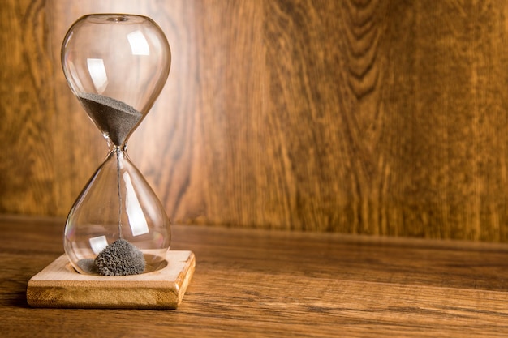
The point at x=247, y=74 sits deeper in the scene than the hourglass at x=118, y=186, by 16.0cm.
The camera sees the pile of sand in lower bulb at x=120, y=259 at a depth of 54.4cm.
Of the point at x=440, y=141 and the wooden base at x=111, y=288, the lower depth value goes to the wooden base at x=111, y=288.
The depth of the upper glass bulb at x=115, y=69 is 53.0cm.
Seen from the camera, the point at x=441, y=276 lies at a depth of 59.2cm.
